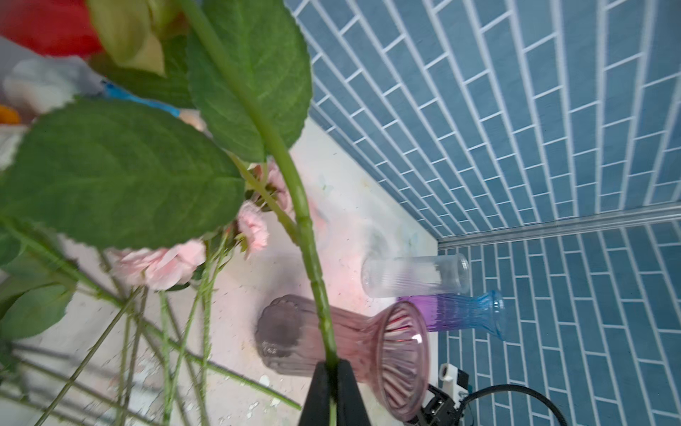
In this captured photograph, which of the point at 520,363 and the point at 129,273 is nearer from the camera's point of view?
the point at 129,273

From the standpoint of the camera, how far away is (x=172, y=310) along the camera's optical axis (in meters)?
0.287

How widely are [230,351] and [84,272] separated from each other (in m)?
0.184

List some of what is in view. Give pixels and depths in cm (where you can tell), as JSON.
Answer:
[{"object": "red rose", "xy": [311, 254]}, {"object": "clear ribbed vase", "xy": [413, 277]}, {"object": "blue-to-purple vase", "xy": [460, 313], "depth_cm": 53.3}]

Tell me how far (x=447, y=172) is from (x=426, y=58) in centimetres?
29.5

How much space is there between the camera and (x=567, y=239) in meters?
0.696

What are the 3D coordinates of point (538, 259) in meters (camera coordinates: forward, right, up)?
(0.726, 0.628, -0.089)

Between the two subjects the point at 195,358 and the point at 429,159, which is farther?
the point at 429,159

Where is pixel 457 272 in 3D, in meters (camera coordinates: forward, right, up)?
(0.445, 0.233, -0.078)

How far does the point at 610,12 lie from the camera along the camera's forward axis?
308mm

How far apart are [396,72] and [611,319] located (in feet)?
2.486

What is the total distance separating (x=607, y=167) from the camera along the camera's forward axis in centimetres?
51.7

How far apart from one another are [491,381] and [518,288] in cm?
27.1

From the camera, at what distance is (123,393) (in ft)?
0.804

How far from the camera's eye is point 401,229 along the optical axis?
752 mm

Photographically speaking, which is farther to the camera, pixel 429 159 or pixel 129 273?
pixel 429 159

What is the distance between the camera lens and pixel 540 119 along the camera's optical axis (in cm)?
45.0

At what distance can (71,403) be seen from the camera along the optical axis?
220 millimetres
